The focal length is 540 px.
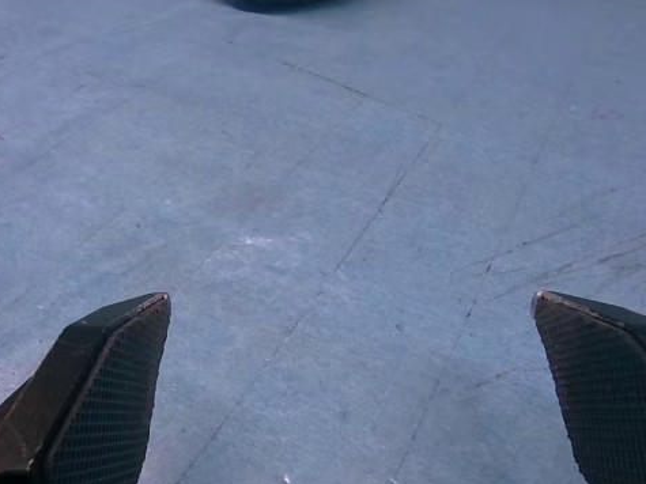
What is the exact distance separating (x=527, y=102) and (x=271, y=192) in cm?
11.5

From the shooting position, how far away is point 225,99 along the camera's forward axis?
0.221 metres

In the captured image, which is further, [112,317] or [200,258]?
[200,258]

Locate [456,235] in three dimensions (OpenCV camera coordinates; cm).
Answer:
(4.0, -0.2, 16.5)

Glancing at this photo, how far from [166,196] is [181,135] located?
0.036 metres

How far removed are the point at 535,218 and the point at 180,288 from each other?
111 mm

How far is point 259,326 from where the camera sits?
14.1 centimetres

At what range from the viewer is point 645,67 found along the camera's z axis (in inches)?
9.52

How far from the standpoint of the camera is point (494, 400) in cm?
12.5

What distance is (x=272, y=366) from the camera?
0.132m

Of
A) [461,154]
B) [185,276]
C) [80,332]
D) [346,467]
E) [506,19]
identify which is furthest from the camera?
[506,19]

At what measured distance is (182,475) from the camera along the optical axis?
11.2cm

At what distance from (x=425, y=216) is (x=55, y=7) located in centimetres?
25.1

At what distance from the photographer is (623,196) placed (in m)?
0.178

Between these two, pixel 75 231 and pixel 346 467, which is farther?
pixel 75 231

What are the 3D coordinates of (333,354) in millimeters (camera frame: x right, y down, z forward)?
(3, 28, 135)

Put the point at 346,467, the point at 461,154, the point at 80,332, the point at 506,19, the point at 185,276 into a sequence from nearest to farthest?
the point at 80,332 < the point at 346,467 < the point at 185,276 < the point at 461,154 < the point at 506,19

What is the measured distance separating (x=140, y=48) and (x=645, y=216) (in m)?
0.224

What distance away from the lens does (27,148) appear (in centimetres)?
19.6

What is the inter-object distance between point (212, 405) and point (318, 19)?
0.218 m

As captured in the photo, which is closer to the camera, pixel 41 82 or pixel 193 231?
pixel 193 231

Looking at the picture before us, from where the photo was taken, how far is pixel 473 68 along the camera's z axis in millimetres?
241

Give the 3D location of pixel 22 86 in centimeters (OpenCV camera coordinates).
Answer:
(-13.3, -6.9, 22.9)
